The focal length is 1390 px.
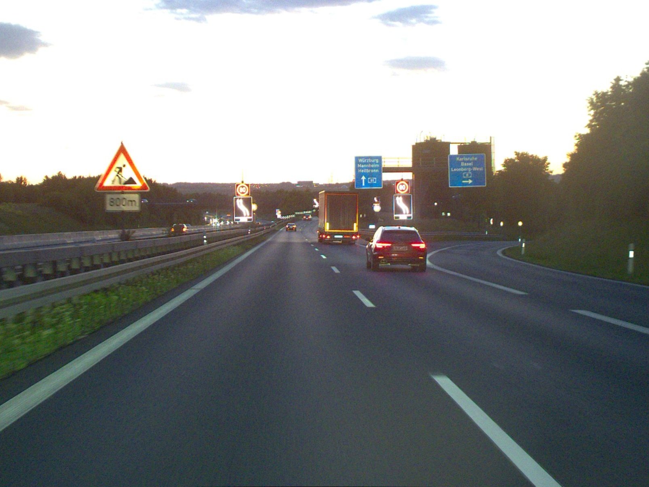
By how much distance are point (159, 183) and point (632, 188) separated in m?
44.6

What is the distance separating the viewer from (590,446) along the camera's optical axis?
31.2 feet

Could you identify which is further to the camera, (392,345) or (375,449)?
(392,345)

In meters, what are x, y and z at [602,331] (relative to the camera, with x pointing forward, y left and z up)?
(19.94, -3.97, -1.25)

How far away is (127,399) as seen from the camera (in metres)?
11.8

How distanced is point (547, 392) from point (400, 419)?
2.32 m

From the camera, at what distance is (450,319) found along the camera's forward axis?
72.1 ft

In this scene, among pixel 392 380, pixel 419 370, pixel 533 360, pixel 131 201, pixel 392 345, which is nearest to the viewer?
pixel 392 380

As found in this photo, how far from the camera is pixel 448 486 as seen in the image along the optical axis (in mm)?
7979

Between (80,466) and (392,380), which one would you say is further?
(392,380)

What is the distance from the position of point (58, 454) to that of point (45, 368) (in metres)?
5.39

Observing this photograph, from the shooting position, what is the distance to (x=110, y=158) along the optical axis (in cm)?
2983

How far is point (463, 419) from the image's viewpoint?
10.7 metres

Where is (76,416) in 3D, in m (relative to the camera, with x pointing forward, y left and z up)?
(10.85, 1.94, -1.34)

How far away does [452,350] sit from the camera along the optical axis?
16649mm

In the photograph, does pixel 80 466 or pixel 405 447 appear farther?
pixel 405 447

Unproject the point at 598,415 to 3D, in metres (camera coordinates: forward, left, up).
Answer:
(10.92, -2.14, -1.34)

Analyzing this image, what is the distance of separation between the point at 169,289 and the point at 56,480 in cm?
2206

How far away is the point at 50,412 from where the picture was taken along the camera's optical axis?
10.9 meters

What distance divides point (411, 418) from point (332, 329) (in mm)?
8733

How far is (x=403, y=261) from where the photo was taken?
4354cm

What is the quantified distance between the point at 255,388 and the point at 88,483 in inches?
184

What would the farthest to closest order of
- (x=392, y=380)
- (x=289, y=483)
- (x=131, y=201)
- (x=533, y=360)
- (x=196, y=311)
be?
(x=131, y=201) → (x=196, y=311) → (x=533, y=360) → (x=392, y=380) → (x=289, y=483)
